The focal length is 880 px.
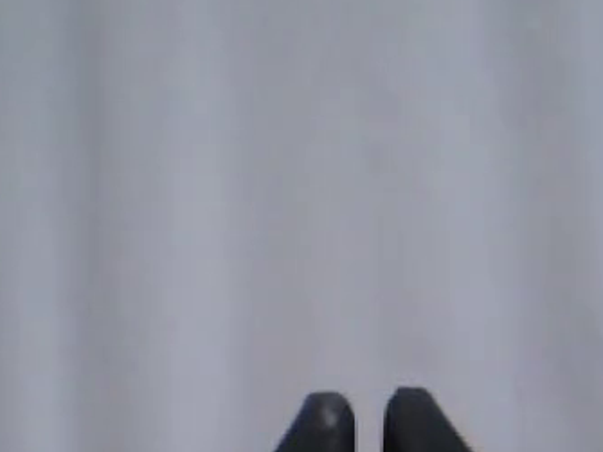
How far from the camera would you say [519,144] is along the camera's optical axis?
645 mm

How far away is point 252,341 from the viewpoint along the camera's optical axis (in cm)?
67.1

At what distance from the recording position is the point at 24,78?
0.646 m

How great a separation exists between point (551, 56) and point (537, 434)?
286 mm

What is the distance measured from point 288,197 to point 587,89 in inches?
9.05

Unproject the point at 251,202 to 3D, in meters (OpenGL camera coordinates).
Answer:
(-0.037, 0.017, -0.656)

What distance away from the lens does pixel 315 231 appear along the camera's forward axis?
0.658 meters

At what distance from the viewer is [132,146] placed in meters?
0.652

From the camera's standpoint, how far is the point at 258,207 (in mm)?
656

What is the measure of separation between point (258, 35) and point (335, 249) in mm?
164

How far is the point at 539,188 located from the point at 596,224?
5.2 centimetres

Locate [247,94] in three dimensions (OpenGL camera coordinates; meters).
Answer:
(-0.039, 0.094, -0.644)

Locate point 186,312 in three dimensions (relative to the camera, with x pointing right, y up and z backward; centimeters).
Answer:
(-8.6, -6.5, -66.9)

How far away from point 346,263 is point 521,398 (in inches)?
6.75

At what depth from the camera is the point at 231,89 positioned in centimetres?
64.3

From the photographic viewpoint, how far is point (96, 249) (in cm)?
66.3

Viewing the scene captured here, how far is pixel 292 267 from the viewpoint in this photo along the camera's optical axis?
0.663 m

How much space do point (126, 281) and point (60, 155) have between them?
10.3cm
